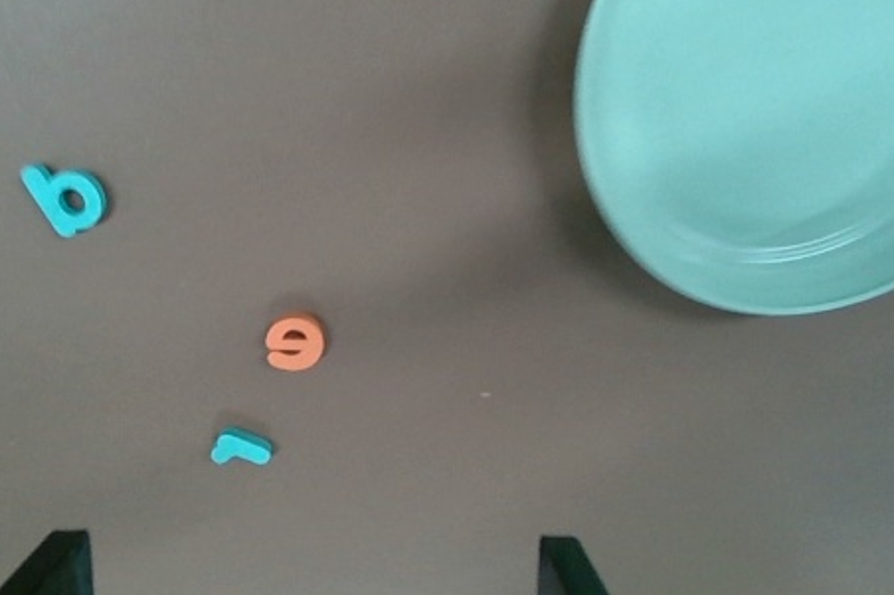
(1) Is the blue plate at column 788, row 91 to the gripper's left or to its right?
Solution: right
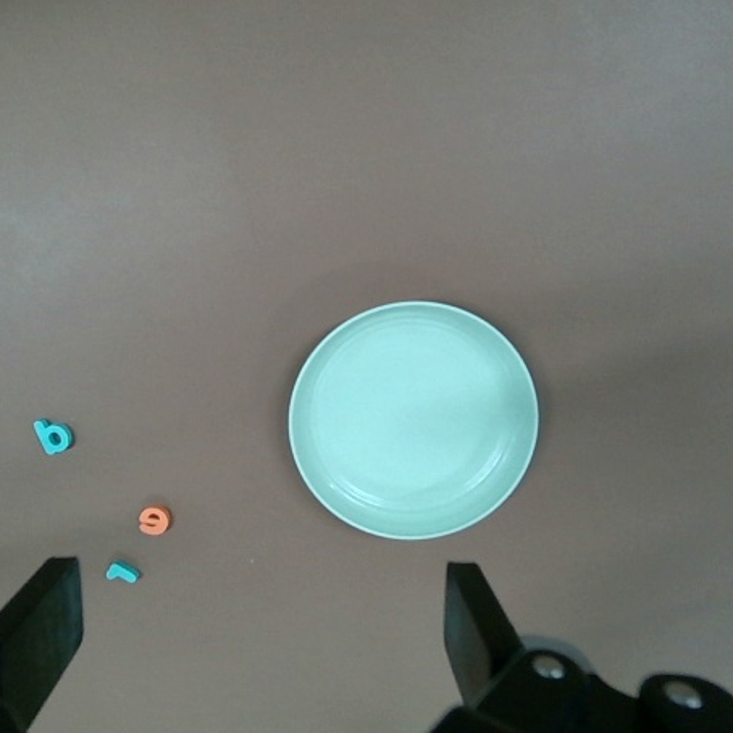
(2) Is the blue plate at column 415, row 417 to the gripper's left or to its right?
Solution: right
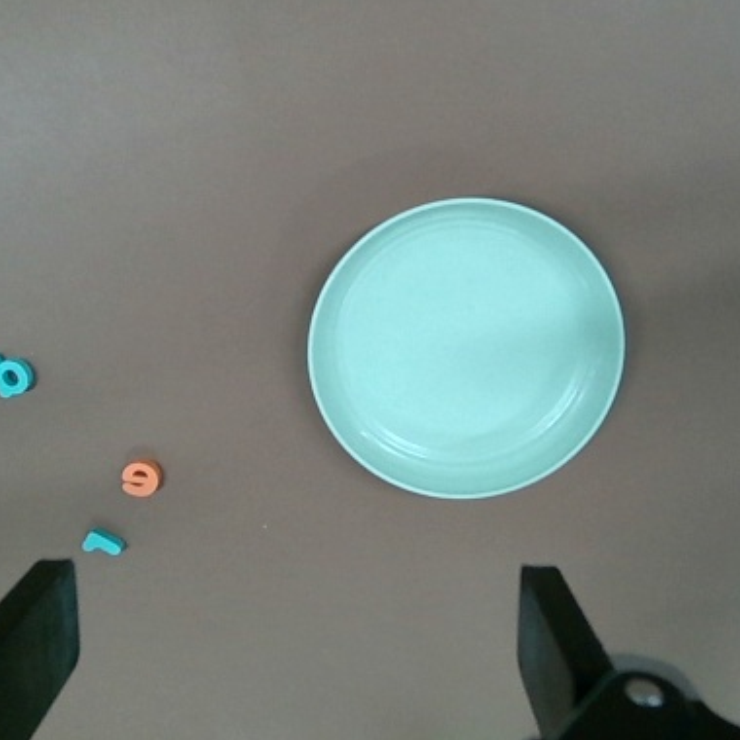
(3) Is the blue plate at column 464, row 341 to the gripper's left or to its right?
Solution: right
